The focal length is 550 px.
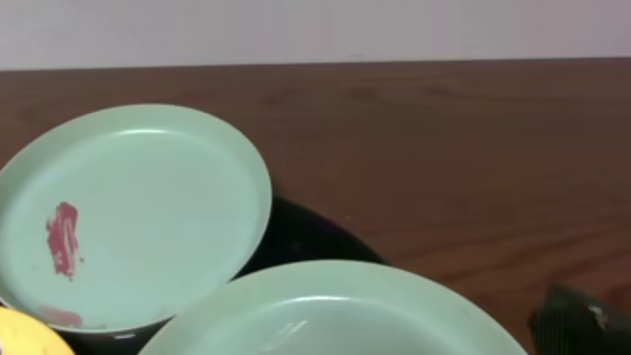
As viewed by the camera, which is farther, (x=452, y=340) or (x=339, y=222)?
(x=339, y=222)

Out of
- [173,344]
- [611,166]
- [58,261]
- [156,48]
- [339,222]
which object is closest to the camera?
[173,344]

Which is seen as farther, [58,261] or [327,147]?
[327,147]

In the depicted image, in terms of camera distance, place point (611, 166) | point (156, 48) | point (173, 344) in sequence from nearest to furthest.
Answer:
point (173, 344) < point (611, 166) < point (156, 48)

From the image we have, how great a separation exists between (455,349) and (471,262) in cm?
9.6

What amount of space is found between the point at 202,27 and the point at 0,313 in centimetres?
37.5

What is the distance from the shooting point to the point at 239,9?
0.56 meters

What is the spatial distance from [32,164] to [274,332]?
0.665 feet

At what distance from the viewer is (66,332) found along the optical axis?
0.27 meters

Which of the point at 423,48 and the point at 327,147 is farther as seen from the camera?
the point at 423,48

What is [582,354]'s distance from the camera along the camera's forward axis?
0.09 metres

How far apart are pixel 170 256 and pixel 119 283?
0.108ft

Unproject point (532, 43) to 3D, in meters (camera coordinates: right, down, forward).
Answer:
(0.232, -0.147, 0.615)

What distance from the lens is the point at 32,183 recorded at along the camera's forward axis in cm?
34.6

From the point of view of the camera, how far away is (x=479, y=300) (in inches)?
12.92

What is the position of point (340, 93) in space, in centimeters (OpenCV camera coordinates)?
(2.4, -8.3, 54.1)

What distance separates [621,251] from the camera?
369 mm

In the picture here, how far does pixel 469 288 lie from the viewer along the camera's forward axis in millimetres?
337

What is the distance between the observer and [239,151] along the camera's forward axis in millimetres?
368

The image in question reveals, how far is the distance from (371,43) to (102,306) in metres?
0.41

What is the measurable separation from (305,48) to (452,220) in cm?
28.3

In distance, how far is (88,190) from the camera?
1.161 feet

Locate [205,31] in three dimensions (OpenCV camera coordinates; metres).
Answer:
(-0.117, -0.155, 0.565)
